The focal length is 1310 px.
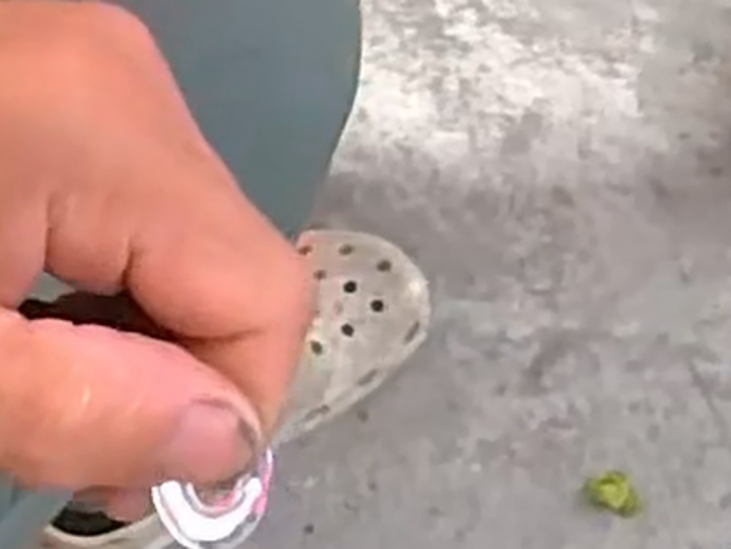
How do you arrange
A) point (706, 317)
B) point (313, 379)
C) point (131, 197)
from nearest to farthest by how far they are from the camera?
point (131, 197), point (313, 379), point (706, 317)

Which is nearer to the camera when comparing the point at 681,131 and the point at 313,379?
the point at 313,379

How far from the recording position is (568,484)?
74.6 cm

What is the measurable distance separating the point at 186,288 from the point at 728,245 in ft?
2.245

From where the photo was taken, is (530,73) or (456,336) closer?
(456,336)

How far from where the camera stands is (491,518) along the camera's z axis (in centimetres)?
73.4

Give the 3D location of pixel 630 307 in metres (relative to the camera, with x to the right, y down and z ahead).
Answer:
(0.163, 0.020, 0.804)

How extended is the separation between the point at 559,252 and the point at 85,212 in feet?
2.176

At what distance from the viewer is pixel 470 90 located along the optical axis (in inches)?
33.82

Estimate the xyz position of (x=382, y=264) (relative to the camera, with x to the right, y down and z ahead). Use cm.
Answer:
(1.0, -0.6, 74.6)

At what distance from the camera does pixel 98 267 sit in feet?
0.599

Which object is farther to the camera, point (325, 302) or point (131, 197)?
point (325, 302)

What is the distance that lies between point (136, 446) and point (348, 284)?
1.852 feet

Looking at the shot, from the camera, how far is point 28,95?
17.4 cm

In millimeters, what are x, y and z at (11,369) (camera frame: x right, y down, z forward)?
(-47, 13, 174)

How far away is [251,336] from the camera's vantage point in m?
0.187

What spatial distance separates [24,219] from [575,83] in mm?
729

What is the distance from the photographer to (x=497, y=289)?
0.804m

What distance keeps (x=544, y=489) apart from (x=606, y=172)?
0.220 metres

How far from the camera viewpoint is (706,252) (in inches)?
32.21

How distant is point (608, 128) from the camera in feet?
2.817

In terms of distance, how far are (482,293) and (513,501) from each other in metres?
0.133

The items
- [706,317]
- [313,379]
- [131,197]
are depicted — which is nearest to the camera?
[131,197]
